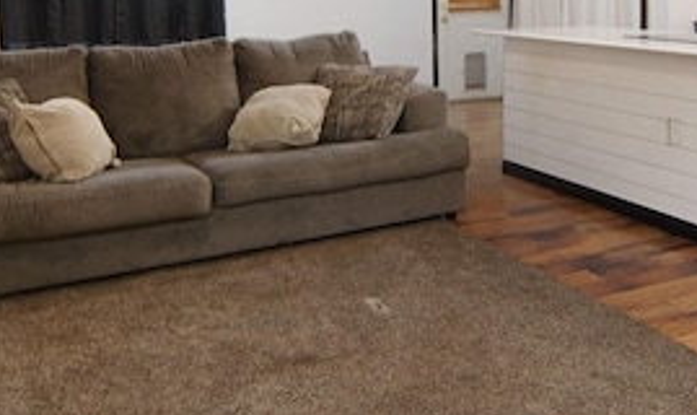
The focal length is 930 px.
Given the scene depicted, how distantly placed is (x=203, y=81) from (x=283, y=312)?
1.68 m

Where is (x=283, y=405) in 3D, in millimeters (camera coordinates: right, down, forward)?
(-177, 563, 2729)

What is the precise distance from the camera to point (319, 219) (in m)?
4.38

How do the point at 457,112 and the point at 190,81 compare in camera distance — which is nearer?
the point at 190,81

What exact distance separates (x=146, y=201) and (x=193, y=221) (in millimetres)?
249

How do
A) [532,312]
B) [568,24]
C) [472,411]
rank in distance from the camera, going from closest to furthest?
[472,411], [532,312], [568,24]

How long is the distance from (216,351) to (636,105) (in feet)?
8.20

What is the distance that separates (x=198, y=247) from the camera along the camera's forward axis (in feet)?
13.5

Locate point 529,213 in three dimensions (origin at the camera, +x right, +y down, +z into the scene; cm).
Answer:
(96, 3, 482)

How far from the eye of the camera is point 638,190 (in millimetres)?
4540

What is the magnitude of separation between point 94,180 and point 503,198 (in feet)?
7.51

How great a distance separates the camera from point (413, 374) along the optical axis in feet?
9.51

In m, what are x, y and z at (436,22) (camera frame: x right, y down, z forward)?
(0.85, -1.77, 8.74)

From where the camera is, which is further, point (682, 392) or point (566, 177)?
point (566, 177)

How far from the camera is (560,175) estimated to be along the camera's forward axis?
523 centimetres

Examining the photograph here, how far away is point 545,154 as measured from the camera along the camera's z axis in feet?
17.6

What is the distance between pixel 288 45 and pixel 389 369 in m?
2.59

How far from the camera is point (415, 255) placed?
416cm

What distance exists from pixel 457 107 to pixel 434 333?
571 centimetres

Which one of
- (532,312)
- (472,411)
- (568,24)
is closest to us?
(472,411)

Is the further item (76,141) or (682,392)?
(76,141)

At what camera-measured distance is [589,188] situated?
16.3 ft

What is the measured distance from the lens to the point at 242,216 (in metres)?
4.19
